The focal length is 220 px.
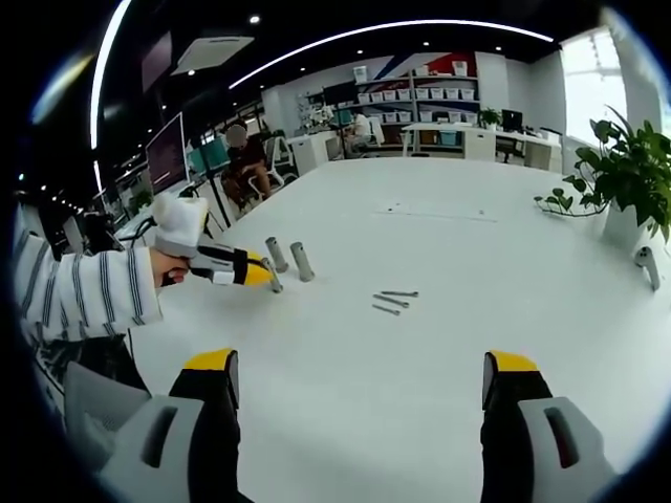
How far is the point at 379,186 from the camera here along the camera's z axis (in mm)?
667

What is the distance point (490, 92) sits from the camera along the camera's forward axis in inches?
116.01

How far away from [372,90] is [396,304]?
17.104 ft

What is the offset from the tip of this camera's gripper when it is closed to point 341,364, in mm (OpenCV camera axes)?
(-14, 61, 106)

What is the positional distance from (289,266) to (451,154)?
4.55 metres

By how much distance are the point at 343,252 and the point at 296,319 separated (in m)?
0.16

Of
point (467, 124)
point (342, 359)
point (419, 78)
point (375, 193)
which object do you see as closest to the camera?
point (342, 359)

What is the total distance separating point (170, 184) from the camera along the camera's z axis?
549mm

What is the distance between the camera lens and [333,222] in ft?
1.68

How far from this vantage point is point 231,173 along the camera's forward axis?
6.322 feet

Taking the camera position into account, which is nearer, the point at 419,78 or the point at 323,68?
the point at 419,78

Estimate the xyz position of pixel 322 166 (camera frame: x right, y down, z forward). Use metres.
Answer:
(-0.139, -0.455, 1.058)

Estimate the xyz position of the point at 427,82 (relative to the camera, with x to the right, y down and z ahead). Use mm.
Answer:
(1611, -3622, 3380)

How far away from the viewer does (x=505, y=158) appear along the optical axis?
8.859 feet

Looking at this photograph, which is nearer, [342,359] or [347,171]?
[342,359]

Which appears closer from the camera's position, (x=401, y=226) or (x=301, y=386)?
(x=301, y=386)

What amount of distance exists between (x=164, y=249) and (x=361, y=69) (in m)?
5.37

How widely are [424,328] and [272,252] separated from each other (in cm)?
27.1

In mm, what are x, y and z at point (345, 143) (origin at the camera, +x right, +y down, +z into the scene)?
(-78, -2004, 3595)

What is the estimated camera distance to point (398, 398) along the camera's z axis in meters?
0.19

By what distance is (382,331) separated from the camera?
0.26 m

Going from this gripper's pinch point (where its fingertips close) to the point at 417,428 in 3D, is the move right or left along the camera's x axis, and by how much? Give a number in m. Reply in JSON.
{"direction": "right", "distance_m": 0.060}

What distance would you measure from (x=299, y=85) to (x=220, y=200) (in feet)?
15.27

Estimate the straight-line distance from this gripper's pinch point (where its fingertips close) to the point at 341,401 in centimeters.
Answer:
11.3

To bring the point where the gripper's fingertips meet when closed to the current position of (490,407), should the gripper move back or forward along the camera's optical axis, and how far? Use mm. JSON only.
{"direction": "back", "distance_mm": 63}

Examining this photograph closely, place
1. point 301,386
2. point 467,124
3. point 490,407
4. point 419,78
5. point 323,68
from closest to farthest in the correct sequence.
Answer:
point 490,407, point 301,386, point 467,124, point 419,78, point 323,68

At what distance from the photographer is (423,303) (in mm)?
283
